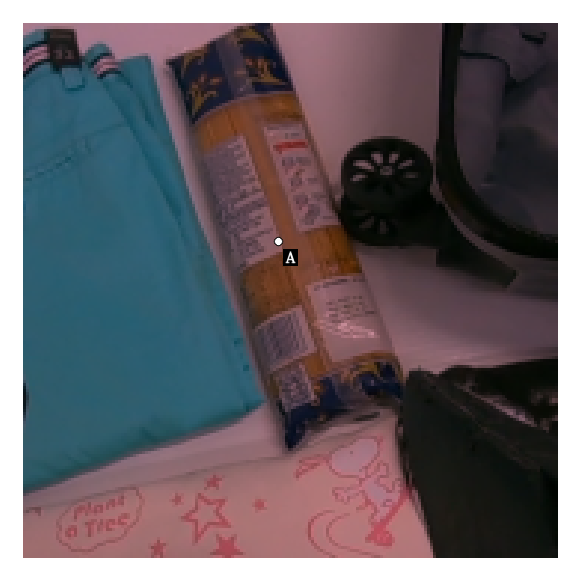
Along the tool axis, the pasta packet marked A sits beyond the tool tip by 7.4 in.
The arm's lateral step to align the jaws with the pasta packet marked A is 1.2 in right.
